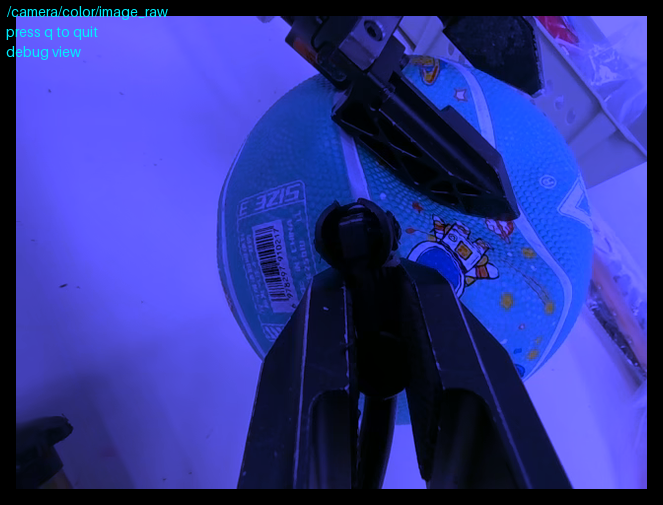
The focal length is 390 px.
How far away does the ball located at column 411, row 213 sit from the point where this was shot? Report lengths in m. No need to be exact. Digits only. 0.12
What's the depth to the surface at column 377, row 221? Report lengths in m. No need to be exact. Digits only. 0.09
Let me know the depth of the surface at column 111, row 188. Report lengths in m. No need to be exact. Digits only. 0.22
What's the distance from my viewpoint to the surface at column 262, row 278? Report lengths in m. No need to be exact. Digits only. 0.12
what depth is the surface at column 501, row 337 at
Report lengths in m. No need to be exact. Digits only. 0.12
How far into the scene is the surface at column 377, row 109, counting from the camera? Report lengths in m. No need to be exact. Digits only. 0.11
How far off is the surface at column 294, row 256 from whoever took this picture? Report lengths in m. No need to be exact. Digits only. 0.12
